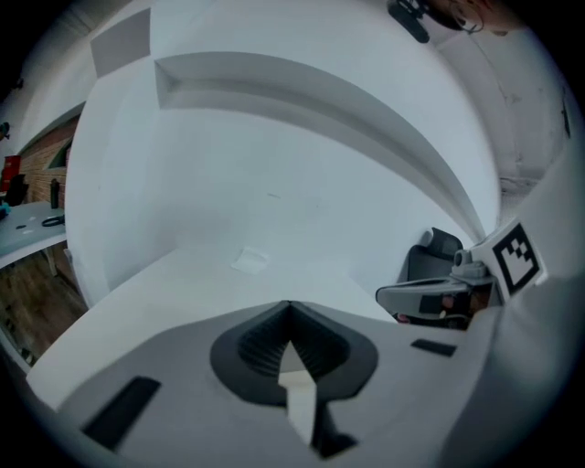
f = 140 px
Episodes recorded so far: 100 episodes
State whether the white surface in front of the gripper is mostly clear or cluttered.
Mostly clear
Which would the camera see as farther away: the white wall at (x=302, y=182) or the spot at pixel (x=271, y=291)?
the white wall at (x=302, y=182)
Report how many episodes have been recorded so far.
100 episodes
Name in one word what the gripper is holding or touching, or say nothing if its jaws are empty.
Nothing
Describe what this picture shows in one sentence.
A fisheye view from a gripper with dark ridged fingers shows a mostly bare white surface and pale walls, with a grey and black device and a black-and-white square marker on the right and part of a table on the left.
